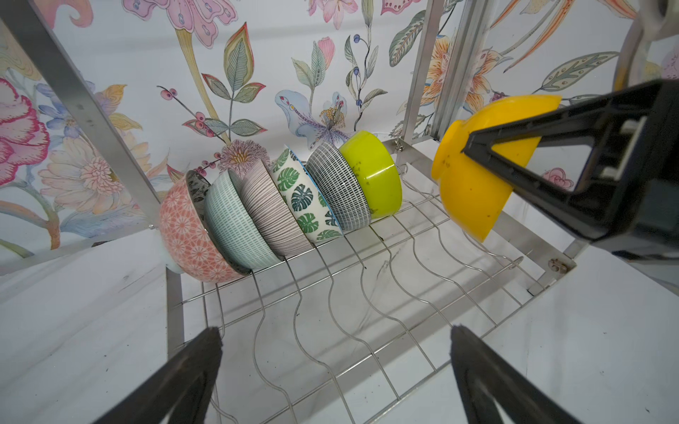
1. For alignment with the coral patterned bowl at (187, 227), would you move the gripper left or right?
left
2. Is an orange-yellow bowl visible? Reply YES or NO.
YES
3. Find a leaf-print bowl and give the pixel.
(303, 194)
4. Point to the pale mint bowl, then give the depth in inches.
(235, 220), 8.4 inches
